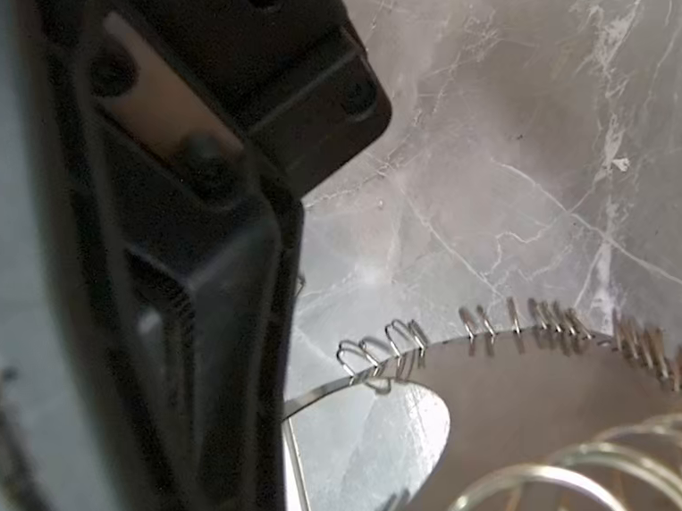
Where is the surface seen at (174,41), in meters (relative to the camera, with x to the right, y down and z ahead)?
(-0.025, -0.032, 0.101)

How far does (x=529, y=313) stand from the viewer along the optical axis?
252 millimetres

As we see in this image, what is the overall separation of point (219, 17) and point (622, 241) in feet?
0.645

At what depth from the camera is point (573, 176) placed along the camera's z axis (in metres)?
0.261

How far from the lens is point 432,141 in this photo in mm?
317

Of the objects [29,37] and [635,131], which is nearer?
[29,37]

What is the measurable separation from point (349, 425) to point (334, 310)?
0.185 ft

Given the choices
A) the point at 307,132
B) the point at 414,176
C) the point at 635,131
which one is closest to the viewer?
the point at 307,132

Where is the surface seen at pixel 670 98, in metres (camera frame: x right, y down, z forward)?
(0.148, -0.065, 0.245)

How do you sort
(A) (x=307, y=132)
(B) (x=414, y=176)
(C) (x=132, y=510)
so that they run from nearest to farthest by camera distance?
(C) (x=132, y=510) < (A) (x=307, y=132) < (B) (x=414, y=176)

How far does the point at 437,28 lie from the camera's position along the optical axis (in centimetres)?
34.4

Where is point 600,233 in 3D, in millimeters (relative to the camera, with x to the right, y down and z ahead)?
(113, -9, 244)

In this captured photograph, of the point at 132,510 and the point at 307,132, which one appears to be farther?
the point at 307,132

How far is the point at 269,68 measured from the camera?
10.9cm

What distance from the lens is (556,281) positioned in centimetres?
24.9

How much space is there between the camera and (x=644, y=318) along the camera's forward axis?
222 millimetres

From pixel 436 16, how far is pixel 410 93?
0.050m

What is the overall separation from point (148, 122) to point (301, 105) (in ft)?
0.091

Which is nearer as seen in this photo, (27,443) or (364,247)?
(27,443)

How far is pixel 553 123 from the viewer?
27.6 cm

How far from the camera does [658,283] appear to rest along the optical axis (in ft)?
0.731

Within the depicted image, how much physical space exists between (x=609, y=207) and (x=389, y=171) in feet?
0.404

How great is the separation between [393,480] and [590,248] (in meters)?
0.127
